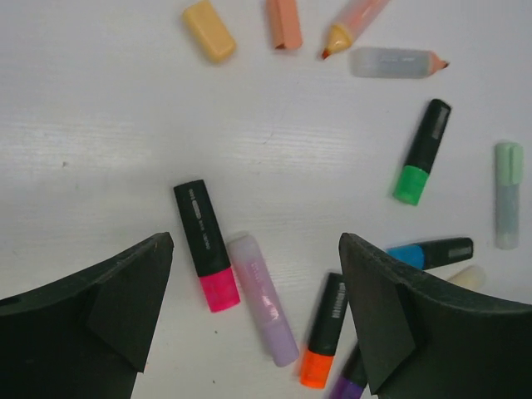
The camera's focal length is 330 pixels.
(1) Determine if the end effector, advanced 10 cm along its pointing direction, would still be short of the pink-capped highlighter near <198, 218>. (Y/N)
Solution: N
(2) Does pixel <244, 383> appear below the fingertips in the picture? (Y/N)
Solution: Y.
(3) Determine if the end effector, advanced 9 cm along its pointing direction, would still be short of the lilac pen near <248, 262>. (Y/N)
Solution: N
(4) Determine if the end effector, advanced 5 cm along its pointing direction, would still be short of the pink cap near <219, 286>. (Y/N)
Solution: N
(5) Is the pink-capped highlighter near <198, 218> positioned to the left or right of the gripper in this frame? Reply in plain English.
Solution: That's left.
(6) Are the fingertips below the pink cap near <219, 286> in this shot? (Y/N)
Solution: N.
